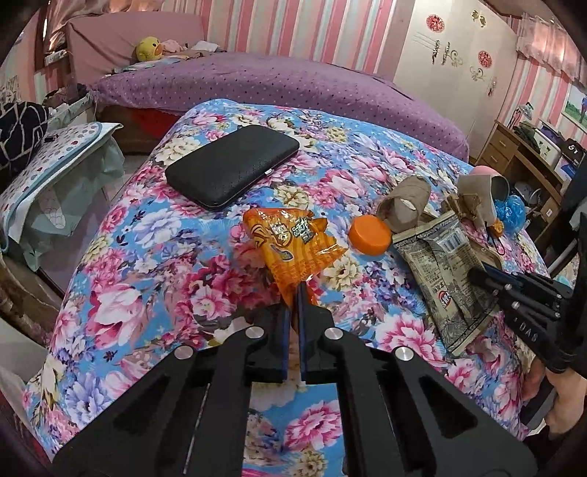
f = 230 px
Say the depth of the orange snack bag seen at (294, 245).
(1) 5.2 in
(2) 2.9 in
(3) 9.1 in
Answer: 1
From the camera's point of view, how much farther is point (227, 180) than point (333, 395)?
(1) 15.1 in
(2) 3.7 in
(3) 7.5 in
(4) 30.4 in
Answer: 2
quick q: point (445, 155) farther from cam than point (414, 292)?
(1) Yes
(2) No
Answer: 1
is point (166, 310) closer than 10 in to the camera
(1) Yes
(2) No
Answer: 1
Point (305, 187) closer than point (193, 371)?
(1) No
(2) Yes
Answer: 1
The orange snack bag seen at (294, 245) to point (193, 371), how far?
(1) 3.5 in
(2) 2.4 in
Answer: 1
